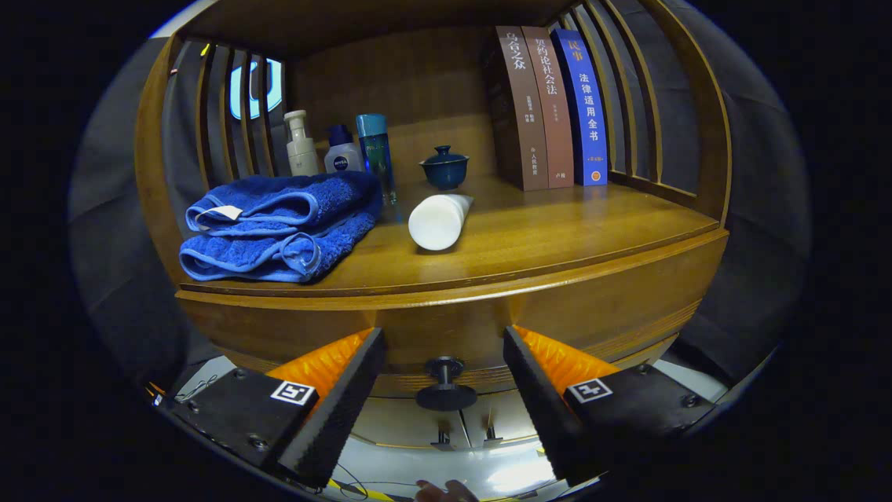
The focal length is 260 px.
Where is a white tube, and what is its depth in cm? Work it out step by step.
Location: (439, 221)
Endpoints: (409, 217), (463, 226)
Apparent size = sqrt((463 - 409)^2 + (226 - 217)^2) = 55 px
Actual size ≈ 3.7 cm
Distance from the camera = focal length * actual size / apparent size = 260 * 3.7 / 55 = 17.5 cm
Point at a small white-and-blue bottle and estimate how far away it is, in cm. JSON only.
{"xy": [341, 152], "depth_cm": 34.1}
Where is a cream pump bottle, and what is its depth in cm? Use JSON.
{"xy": [300, 144], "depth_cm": 31.5}
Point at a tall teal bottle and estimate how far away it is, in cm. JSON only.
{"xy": [375, 152], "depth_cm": 31.9}
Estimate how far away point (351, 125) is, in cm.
42.5
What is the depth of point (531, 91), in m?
0.261
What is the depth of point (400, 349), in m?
0.136
